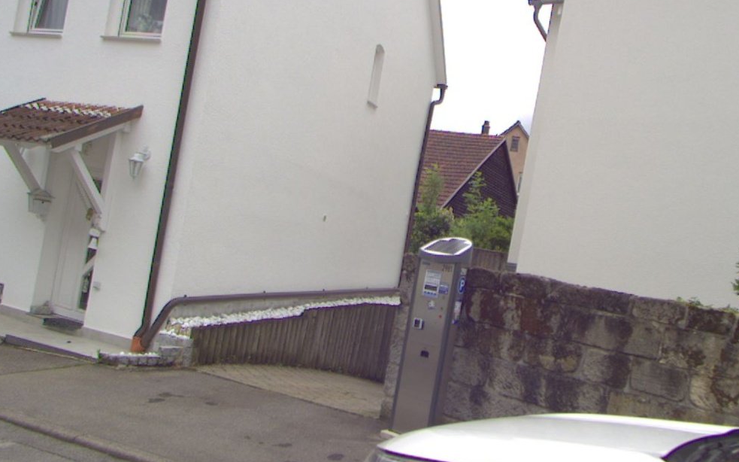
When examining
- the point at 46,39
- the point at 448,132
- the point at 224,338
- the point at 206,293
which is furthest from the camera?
the point at 448,132

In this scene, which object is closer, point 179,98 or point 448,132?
point 179,98

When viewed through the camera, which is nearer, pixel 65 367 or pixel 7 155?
pixel 65 367

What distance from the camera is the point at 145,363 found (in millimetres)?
8479

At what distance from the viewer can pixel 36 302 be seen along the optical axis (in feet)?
34.7

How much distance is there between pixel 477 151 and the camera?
3137 centimetres

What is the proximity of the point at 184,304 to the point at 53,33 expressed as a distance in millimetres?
4575

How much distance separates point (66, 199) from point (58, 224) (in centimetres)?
36

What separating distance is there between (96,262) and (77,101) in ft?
7.14

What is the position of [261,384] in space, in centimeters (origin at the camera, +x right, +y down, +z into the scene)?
(-124, 171, 859)

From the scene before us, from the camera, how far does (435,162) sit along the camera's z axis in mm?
30943

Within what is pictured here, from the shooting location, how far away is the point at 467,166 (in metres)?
30.2

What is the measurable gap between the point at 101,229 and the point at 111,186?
556 mm

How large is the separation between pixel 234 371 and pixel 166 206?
2.15 m

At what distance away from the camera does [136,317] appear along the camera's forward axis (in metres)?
9.63

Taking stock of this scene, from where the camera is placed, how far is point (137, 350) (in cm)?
938

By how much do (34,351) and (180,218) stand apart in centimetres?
224

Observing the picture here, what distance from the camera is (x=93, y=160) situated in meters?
10.4

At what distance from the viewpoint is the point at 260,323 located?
10.1 m

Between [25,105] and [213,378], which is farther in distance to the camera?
[25,105]

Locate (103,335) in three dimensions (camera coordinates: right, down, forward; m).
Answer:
(-3.44, 1.32, 9.81)

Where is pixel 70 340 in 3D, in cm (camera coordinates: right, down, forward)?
(-380, 136, 966)

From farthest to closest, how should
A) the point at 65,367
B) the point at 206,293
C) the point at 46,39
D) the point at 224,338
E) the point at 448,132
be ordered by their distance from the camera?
the point at 448,132 > the point at 46,39 > the point at 206,293 > the point at 224,338 > the point at 65,367
